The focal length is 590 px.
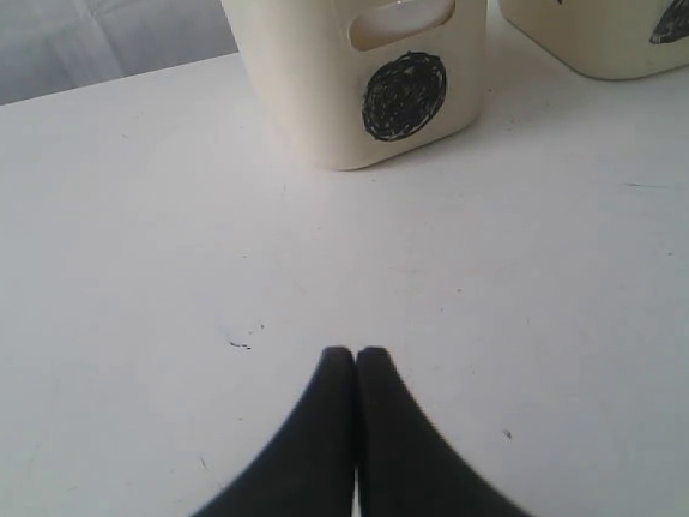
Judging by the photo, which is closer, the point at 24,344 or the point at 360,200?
the point at 24,344

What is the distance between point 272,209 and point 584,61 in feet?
0.957

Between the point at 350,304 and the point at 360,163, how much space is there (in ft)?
0.474

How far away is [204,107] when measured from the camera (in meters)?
0.602

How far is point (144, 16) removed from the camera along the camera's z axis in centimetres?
70.7

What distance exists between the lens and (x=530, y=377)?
0.295m

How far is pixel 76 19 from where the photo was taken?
27.59 inches

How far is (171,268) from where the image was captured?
41.3 cm

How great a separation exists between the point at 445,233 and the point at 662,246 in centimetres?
12.7

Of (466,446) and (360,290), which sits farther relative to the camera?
(360,290)

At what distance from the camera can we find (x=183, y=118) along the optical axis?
1.941 ft

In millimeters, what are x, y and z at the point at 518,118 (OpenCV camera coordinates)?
(144, -116, 484)

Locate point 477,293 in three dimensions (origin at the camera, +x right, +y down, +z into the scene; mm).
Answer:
(78, 20, 345)

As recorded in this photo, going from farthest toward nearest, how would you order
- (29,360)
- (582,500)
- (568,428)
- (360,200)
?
(360,200) > (29,360) > (568,428) > (582,500)

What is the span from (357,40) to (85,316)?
254 millimetres

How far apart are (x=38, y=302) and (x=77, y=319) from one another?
4.1 centimetres

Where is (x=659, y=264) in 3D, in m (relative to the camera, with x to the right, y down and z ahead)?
(0.179, 0.003, 0.338)

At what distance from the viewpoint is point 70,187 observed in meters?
0.524

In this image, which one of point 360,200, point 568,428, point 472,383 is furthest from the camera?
point 360,200

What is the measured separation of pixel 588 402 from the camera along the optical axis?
27.9 cm

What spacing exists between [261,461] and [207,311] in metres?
0.305

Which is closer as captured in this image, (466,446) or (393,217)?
(466,446)

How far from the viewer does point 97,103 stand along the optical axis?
65.7 cm
